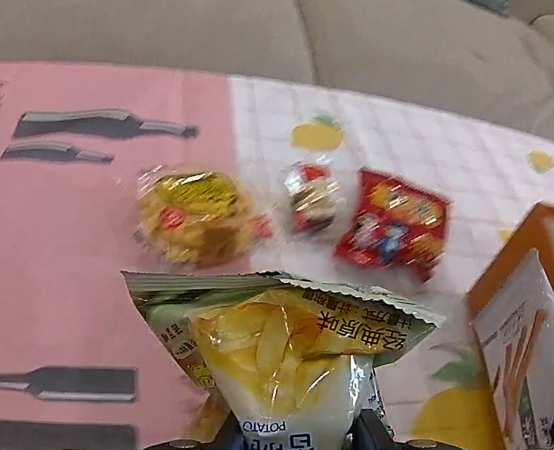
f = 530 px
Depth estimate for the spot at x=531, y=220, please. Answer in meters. Approximately 0.349 m.
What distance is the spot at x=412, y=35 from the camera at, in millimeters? Roughly 809 mm.
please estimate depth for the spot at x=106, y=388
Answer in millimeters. I'd estimate 295 mm.
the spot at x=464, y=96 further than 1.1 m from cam No
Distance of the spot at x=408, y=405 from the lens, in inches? The depth is 13.2 in.
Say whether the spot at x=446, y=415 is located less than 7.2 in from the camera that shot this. No
